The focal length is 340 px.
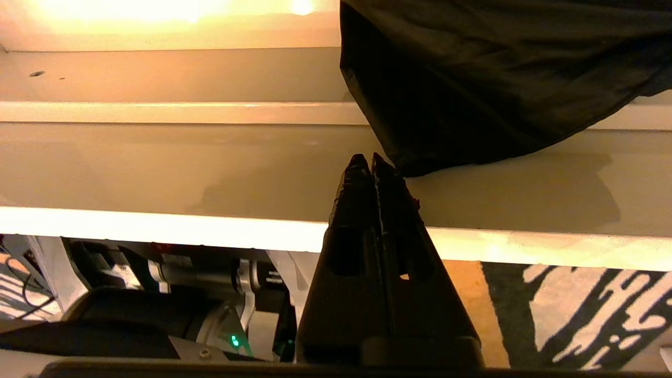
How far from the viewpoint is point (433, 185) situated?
0.152 metres

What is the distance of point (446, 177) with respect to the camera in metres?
0.154

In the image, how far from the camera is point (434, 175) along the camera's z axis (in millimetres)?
156

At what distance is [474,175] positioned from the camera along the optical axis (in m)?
0.155
